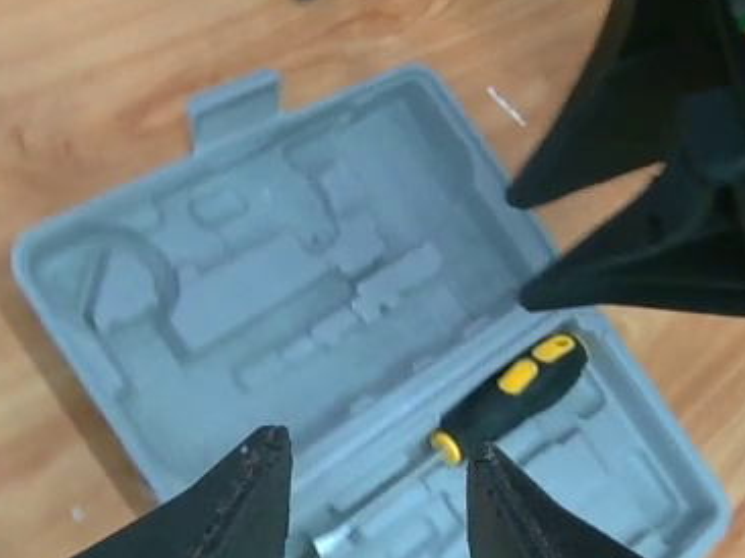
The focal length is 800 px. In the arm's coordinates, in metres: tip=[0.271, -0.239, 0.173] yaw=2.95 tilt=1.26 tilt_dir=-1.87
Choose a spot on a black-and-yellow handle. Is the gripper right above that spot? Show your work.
Black-and-yellow handle: at (544, 371)
Spot straight below the gripper: (237, 549)
Gap right in the picture ≈ 0.115 m
Gap up in the picture ≈ 0.075 m
Picture right, in the arm's axes = (cos(yaw), sin(yaw)) = (cos(2.95), sin(2.95)) = (-0.982, 0.190)
Picture up, in the arm's axes = (-sin(yaw), cos(yaw)) = (-0.190, -0.982)
Move = gap right × picture right + gap up × picture up = 0.115 × (-0.982, 0.190) + 0.075 × (-0.190, -0.982) = (-0.127, -0.052) m
New position = tip + move = (0.271, -0.239) + (-0.127, -0.052) = (0.144, -0.291) m
Length of the move = √((-0.127)² + (-0.052)²) = 0.137 m
Lined up (within 0.02 m)? 0.137 ≥ 0.02, so no
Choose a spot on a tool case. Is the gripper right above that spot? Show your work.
Tool case: at (314, 275)
Spot straight below the gripper: (237, 549)
Gap right in the picture ≈ 0.019 m
Gap up in the picture ≈ 0.103 m
Picture right, in the arm's axes = (cos(yaw), sin(yaw)) = (cos(2.95), sin(2.95)) = (-0.982, 0.190)
Picture up, in the arm's axes = (-sin(yaw), cos(yaw)) = (-0.190, -0.982)
Move = gap right × picture right + gap up × picture up = 0.019 × (-0.982, 0.190) + 0.103 × (-0.190, -0.982) = (-0.038, -0.098) m
New position = tip + move = (0.271, -0.239) + (-0.038, -0.098) = (0.233, -0.337) m
Length of the move = √((-0.038)² + (-0.098)²) = 0.105 m
Lined up (within 0.02 m)? 0.105 ≥ 0.02, so no
